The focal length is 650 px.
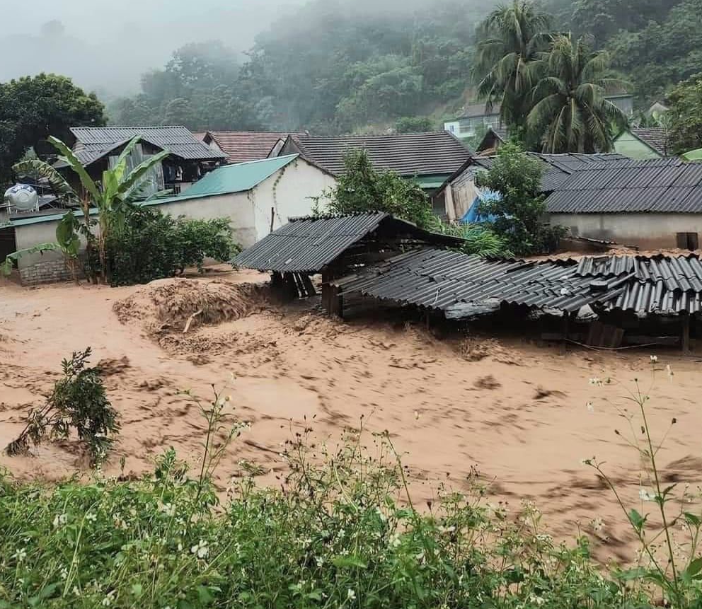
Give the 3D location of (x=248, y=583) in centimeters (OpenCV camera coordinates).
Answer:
(-47, 128, 298)

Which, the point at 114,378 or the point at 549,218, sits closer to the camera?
the point at 114,378

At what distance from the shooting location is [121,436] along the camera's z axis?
6.71m

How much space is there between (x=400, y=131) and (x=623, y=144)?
22709mm

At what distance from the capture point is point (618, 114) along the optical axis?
32157 millimetres

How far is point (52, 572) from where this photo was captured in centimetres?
286

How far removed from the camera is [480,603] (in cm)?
302

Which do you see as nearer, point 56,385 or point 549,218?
point 56,385

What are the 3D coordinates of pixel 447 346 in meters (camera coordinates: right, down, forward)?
(1.83, 0.79, 12.30)

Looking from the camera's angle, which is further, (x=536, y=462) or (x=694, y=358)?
(x=694, y=358)

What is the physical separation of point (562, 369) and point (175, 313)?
8.27 meters

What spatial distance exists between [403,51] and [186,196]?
207 ft

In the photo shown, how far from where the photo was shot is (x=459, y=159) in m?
31.6

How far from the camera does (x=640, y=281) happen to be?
11.9 meters

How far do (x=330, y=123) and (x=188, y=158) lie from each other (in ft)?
143

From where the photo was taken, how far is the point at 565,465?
7.21 m

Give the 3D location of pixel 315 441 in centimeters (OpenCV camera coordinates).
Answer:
(-40, 155, 731)

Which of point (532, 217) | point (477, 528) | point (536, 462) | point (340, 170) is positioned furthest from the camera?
point (340, 170)

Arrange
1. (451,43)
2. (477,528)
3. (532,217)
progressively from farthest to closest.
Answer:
(451,43)
(532,217)
(477,528)

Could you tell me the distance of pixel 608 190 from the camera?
2386 cm

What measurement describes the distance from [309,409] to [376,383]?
6.25 feet

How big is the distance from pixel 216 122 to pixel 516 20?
40.0 meters

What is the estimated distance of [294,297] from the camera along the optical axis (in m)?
16.7
